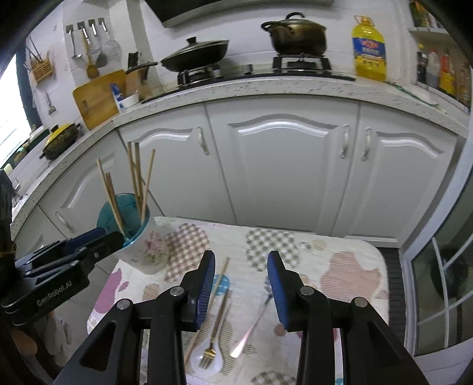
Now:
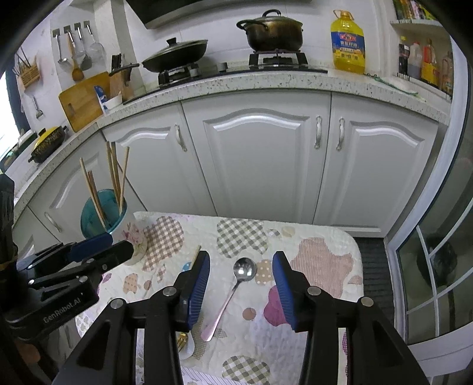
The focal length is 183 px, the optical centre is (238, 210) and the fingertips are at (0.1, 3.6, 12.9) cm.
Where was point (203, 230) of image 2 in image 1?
[231, 241]
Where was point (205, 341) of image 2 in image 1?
[234, 357]
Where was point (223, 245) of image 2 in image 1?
[253, 258]
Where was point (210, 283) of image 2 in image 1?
[239, 297]
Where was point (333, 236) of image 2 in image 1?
[362, 250]
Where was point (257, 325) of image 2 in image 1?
[288, 341]
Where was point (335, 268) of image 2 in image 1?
[365, 283]
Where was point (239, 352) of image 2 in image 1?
[268, 368]
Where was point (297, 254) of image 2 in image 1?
[328, 268]
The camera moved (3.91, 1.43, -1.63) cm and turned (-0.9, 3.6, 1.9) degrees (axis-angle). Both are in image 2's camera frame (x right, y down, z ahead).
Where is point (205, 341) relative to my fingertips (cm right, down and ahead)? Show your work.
In image 1: (234, 357)
Lens distortion: too large to triangulate
Estimated depth: about 22.9 cm
Right of the camera: about -5.1 cm
Down from the camera: about 20.4 cm
From the fingertips = (right, down, depth) - fingertips = (-5.1, 20.4, 22.9) - (0.1, 3.6, 12.9) = (-5.2, 16.8, 10.0) cm
Between the fingers? no
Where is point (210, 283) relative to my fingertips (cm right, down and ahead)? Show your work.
In image 1: (239, 297)
Lens distortion: too large to triangulate
Estimated depth: about 30.1 cm
Right of the camera: about -4.9 cm
Down from the camera: about 12.8 cm
From the fingertips = (right, down, depth) - fingertips = (-4.9, 12.8, 30.1) - (0.1, 3.6, 12.9) = (-5.0, 9.2, 17.2) cm
Between the fingers? no
